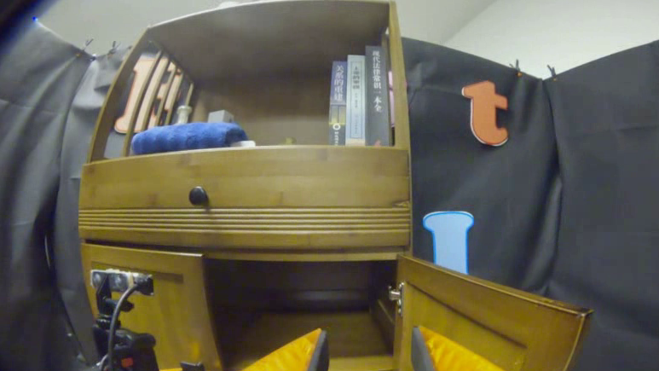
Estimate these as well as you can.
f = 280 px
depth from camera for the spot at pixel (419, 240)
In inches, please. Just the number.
28.0
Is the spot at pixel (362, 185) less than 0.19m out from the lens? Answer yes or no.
No.
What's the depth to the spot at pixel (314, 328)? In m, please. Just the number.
0.477
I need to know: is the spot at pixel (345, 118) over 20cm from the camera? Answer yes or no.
Yes.
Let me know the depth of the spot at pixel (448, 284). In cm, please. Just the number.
18.1
